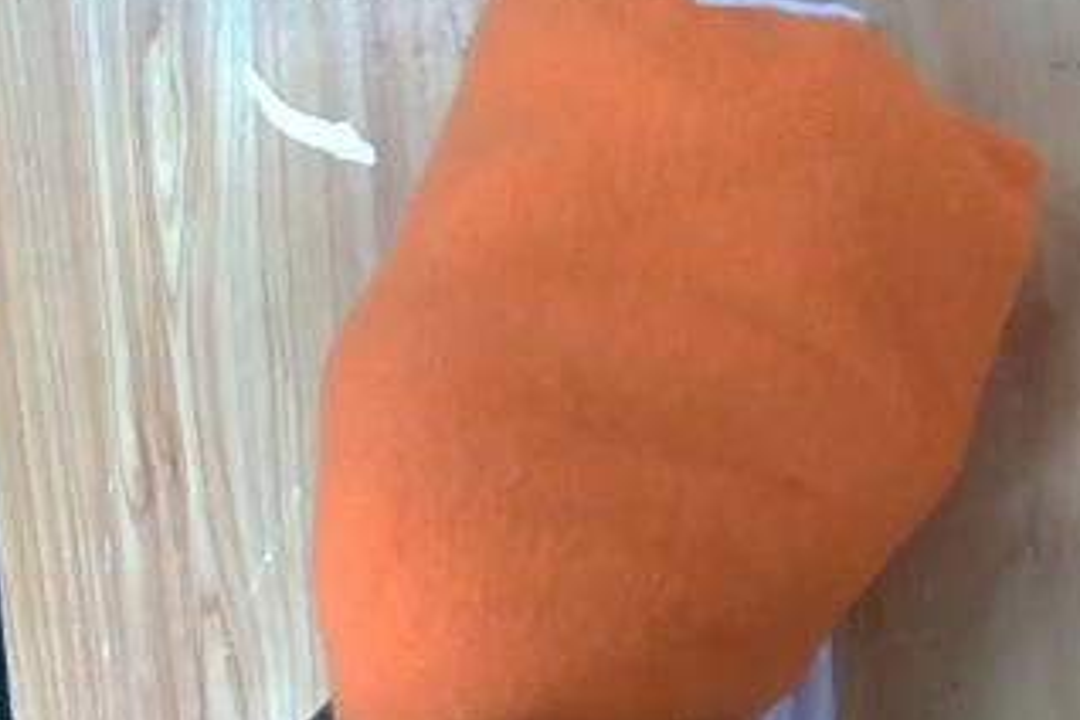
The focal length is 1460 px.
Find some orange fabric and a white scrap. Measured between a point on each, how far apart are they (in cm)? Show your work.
Orange fabric: at (663, 354), depth ≈ 11.1 cm
White scrap: at (314, 130), depth ≈ 20.3 cm
Difference in the image plane ≈ 6.2 cm
Depth difference = 20.3 − 11.1 = 9.2 cm
Straight-line distance = √(difference in the image plane² + depth difference²) = √(6.2² + 9.2²) = 11.1 cm
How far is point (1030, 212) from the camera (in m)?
0.119
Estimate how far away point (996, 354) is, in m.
0.123
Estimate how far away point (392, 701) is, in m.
0.115
